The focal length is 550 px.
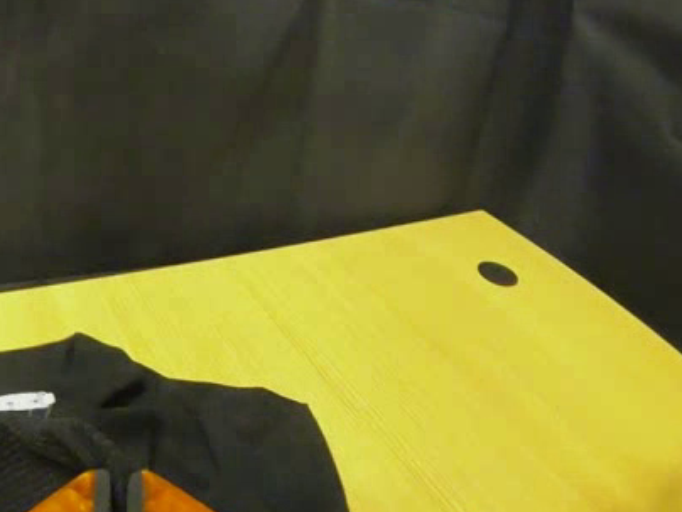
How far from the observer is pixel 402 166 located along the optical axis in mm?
692

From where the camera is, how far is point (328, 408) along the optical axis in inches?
15.51

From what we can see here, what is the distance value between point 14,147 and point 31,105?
0.159 ft

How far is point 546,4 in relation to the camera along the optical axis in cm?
69.6

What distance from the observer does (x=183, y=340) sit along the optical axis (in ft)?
1.400

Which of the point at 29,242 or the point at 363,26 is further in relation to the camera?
the point at 363,26

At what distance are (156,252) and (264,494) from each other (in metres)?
0.372

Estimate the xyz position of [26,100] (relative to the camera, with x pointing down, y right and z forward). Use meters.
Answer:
(-0.161, -0.266, 0.391)

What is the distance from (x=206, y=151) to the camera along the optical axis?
0.547 metres

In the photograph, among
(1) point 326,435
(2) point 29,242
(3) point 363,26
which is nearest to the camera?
(1) point 326,435

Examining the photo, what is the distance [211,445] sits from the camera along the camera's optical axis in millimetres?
315

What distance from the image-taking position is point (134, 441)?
0.992ft

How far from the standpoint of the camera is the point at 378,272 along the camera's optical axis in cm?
58.9

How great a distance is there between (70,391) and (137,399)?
0.049 metres

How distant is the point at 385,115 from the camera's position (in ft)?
2.054

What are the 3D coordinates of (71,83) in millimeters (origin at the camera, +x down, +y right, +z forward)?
(-180, -229, 410)

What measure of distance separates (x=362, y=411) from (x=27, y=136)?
1.294 feet

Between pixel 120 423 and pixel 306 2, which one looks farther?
pixel 306 2

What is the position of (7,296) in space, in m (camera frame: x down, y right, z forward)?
(0.044, -0.298, 0.414)

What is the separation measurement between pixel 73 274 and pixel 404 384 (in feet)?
1.186

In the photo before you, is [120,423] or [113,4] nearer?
[120,423]

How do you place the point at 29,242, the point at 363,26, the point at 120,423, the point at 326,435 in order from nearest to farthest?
the point at 120,423 < the point at 326,435 < the point at 29,242 < the point at 363,26

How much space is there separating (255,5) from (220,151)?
0.599ft
